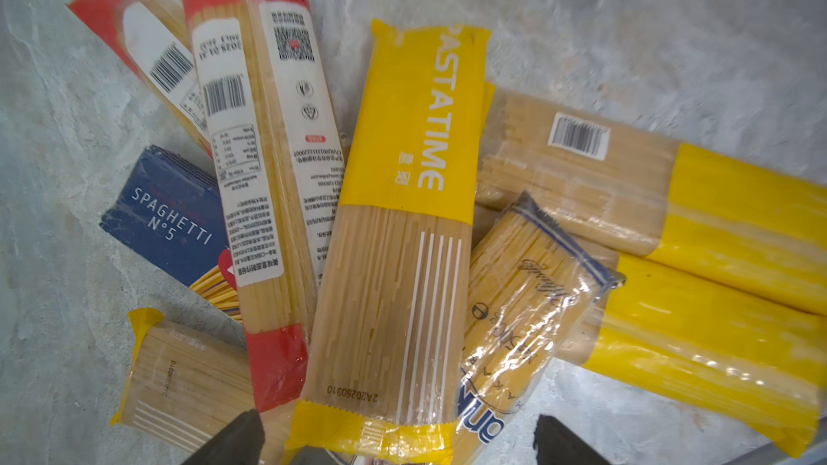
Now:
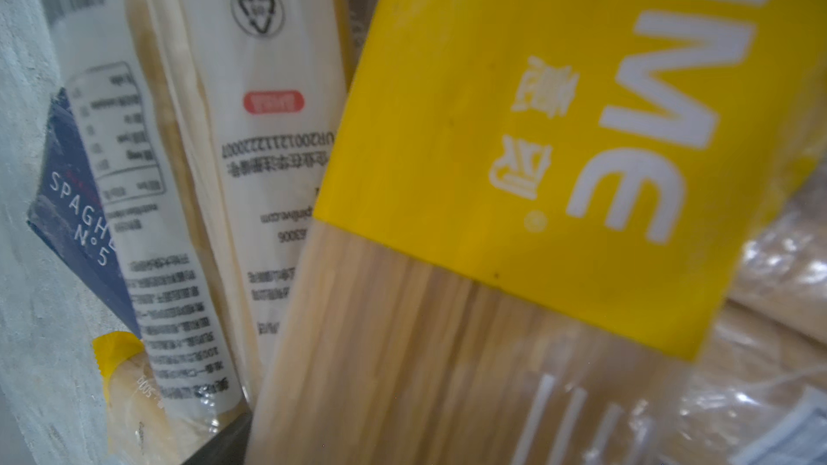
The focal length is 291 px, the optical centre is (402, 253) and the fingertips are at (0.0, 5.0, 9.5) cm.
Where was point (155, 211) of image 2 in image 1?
[255, 178]
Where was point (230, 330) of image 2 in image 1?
[285, 229]
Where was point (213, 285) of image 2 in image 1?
[281, 208]
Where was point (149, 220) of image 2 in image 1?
[252, 182]
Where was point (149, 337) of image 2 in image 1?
[241, 239]
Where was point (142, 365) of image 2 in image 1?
[167, 326]
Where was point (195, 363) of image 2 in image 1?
[264, 249]
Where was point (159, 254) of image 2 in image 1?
[254, 197]
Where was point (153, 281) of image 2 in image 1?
[250, 209]
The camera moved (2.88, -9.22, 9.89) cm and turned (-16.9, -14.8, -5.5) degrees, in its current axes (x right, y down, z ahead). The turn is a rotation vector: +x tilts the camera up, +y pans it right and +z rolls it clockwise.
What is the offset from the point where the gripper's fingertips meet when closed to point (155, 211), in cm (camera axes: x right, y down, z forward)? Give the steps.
In image 1: (255, 178)
Lens distortion: small
Corrected for the turn = (255, 178) rotated by (16.9, 14.8, 5.5) degrees = (340, 77)
Disparity in x = 340 - 155 = 185 px
Pixels from centre = 340 - 402 = -62 px
Depth = (focal length × move right - pixels from centre × move ahead) / disparity = (291 × 2.88 - (-62) × 9.89) / 185 = (838.08 - (-613.18)) / 185 = 1451.26 / 185 = 7.8 cm
Right of the camera = (x - centre x) × depth / focal length = (155 - 402) × 7.8 / 291 = -6.6 cm
Down from the camera = (y - centre y) × depth / focal length = (211 - 253) × 7.8 / 291 = -1.1 cm
Offset = (right, down, depth) - fingertips = (-6.6, -1.1, 7.8) - (0.0, 5.0, 9.5) = (-6.6, -6.1, -1.7) cm
Between the fingers? no
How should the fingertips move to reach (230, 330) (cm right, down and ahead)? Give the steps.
In image 1: (285, 229)
Lens distortion: small
Corrected for the turn = (285, 229) rotated by (16.9, 14.8, 5.5) degrees = (368, 134)
Disparity in y = 134 - 330 = -196 px
Pixels from centre = 134 - 253 = -119 px
Depth = (focal length × move down - pixels from centre × move ahead) / disparity = (291 × (-9.22) - (-119) × 9.89) / (-196) = (-2683.02 - (-1176.91)) / (-196) = -1506.11 / (-196) = 7.7 cm
Right of the camera = (x - centre x) × depth / focal length = (230 - 402) × 7.7 / 291 = -4.6 cm
Down from the camera = (y - centre y) × depth / focal length = (330 - 253) × 7.7 / 291 = 2.0 cm
Offset = (right, down, depth) - fingertips = (-4.6, 2.0, 7.7) - (0.0, 5.0, 9.5) = (-4.6, -3.0, -1.8) cm
Between the fingers? no
